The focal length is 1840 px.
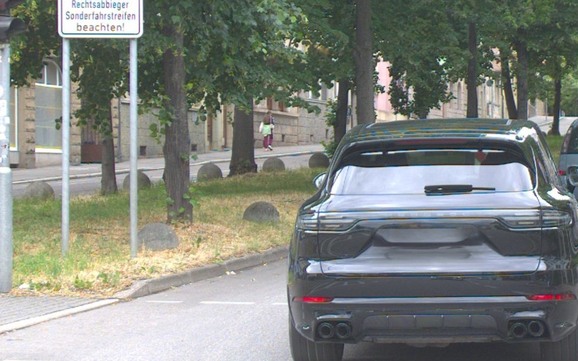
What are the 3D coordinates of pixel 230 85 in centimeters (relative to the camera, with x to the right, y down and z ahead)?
(-76, -123, 2397)

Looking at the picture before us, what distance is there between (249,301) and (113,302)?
1254 millimetres

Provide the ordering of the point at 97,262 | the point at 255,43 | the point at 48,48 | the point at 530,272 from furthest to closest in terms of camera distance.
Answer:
the point at 255,43 > the point at 48,48 > the point at 97,262 > the point at 530,272

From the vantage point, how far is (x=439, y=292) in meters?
11.0

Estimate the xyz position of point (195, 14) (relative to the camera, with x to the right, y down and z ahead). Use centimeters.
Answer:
(-110, -195, 2167)

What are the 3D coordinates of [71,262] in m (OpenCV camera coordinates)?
(-2.21, 0.83, 18.73)

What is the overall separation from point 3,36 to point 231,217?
5.47 meters

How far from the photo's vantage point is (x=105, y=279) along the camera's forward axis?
59.1 feet

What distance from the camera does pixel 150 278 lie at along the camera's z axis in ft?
58.9

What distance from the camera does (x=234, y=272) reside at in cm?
1959

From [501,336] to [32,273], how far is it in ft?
27.1

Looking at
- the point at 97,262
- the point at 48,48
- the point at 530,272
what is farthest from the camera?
the point at 48,48

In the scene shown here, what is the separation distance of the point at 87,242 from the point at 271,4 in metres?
3.34

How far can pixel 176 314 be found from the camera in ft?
52.8

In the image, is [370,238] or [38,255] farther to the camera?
[38,255]

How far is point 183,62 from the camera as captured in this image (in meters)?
22.0

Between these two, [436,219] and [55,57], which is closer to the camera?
[436,219]

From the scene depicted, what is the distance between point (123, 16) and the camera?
19.4 metres

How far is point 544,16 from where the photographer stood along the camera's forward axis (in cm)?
3624

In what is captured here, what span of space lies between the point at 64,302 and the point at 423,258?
249 inches

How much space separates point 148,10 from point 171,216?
538 centimetres

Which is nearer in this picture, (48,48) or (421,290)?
(421,290)

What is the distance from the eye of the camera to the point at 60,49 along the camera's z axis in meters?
20.9
